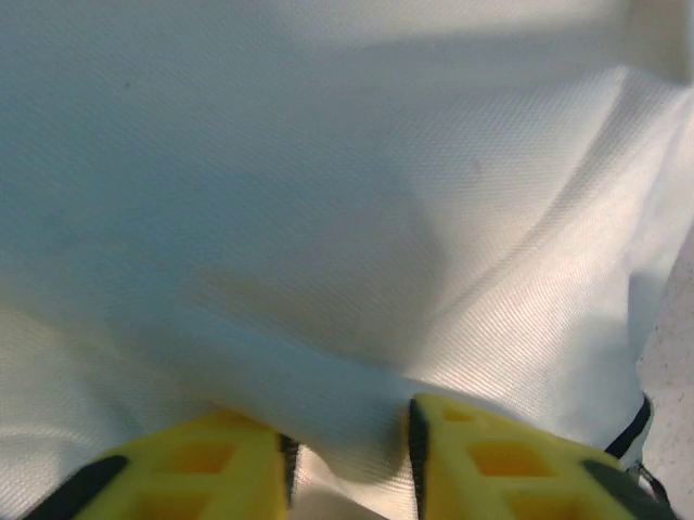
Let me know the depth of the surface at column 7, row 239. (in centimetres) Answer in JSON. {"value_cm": 6.9}
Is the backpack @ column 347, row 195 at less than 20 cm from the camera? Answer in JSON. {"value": true}
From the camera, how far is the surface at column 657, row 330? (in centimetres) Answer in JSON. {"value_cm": 30.7}
